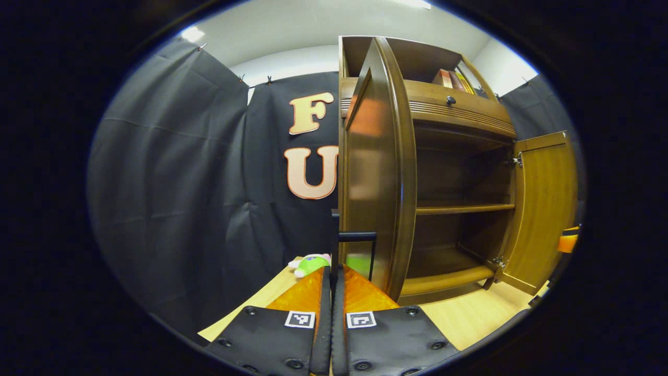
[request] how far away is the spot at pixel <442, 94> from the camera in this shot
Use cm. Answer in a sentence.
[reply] The depth of the spot at pixel <442, 94> is 30.9cm.
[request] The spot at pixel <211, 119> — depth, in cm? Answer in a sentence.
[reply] In camera coordinates, the spot at pixel <211, 119> has a depth of 77.3cm.
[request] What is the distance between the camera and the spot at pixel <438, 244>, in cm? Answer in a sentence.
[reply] The camera's distance to the spot at pixel <438, 244> comes out to 66.7cm.
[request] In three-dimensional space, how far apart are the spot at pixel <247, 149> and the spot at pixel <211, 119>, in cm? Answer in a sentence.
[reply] The distance of the spot at pixel <247, 149> from the spot at pixel <211, 119> is about 38.9cm.
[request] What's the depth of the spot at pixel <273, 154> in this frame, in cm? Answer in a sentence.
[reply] The range from the camera to the spot at pixel <273, 154> is 111.0cm.
